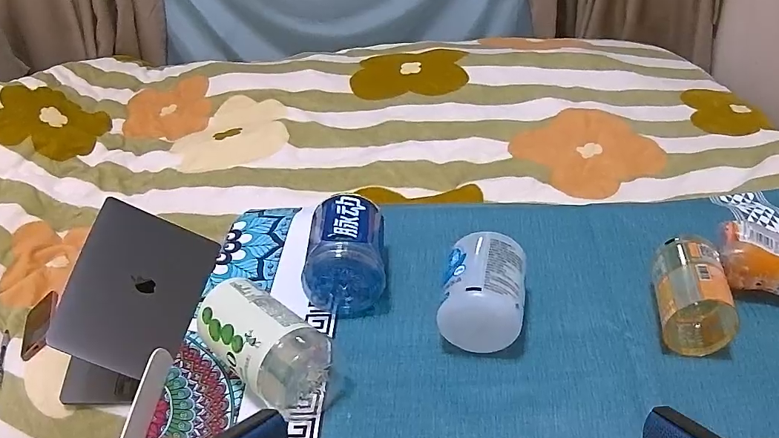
To get the orange-label cup at pixel x=694, y=296 over to the grey laptop, would it have to go right or left in the image?
Left

hey, in this photo is the orange-label cup at pixel x=694, y=296 on the left or right side of the white cup at pixel x=482, y=292?
Right

In terms of the image's left and right, which way does the blue cup at pixel x=345, y=255 go to reach the white cup at pixel x=482, y=292?
Right

if the fingers only open to 0.1 meters, is the white cup at pixel x=482, y=292 narrow enough for them?
Yes

